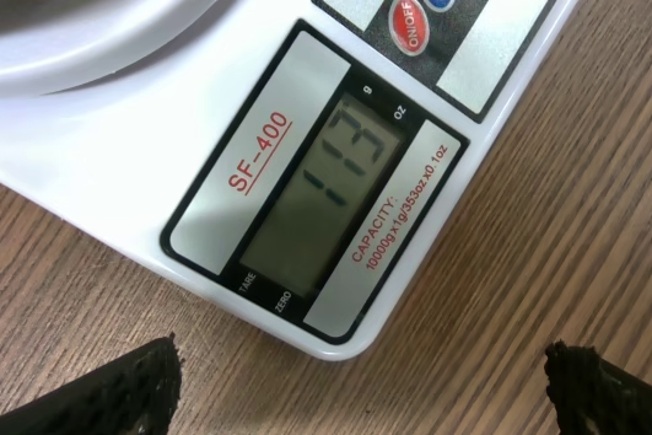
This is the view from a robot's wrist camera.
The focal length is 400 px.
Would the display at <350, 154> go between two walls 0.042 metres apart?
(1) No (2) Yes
2
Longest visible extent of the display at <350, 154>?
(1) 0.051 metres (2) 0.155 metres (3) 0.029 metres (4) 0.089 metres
1
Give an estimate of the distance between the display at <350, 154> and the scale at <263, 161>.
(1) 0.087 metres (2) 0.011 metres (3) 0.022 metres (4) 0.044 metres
3
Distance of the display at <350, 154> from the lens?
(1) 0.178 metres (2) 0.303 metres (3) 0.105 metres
3
